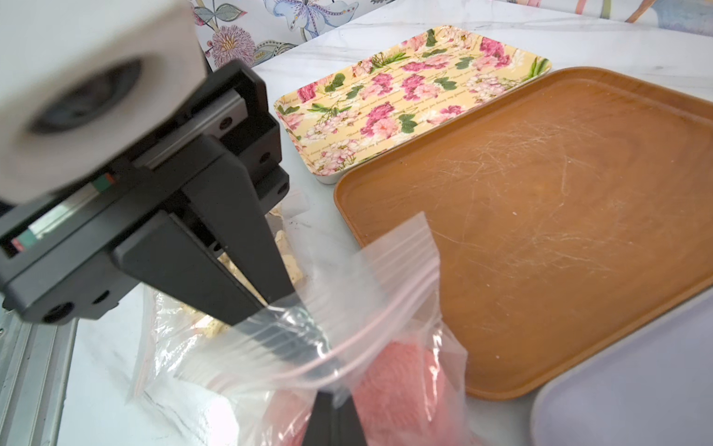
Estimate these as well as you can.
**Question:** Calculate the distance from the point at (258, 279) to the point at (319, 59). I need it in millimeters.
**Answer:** approx. 556 millimeters

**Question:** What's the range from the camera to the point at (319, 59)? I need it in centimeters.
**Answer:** approx. 57 centimeters

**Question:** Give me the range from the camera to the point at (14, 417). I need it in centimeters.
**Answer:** approx. 22 centimeters

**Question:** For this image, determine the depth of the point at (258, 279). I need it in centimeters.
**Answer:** approx. 10 centimeters

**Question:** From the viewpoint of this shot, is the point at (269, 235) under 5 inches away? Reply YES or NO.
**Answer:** YES

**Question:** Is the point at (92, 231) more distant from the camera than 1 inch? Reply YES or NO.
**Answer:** YES

